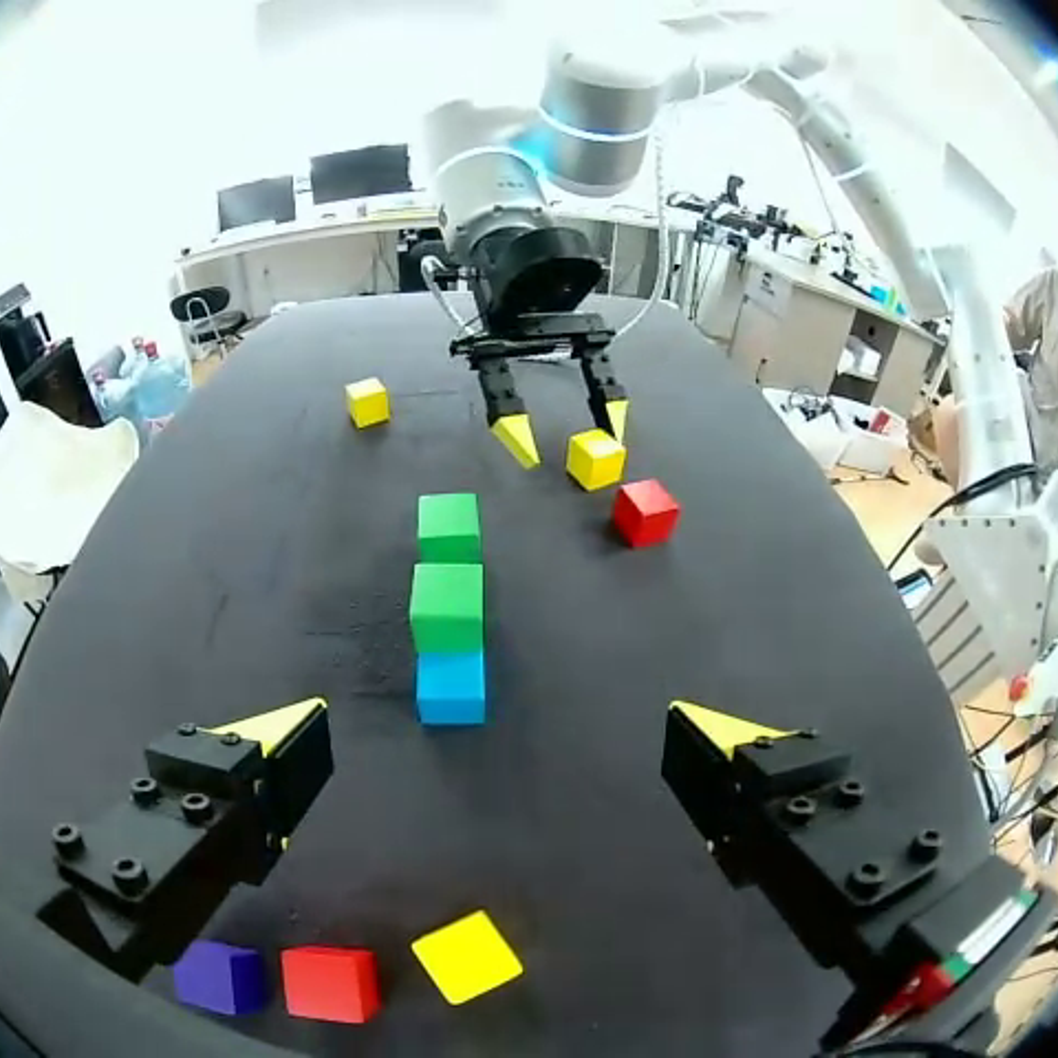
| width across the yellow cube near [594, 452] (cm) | 4 |
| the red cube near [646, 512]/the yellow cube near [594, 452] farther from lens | yellow cube |
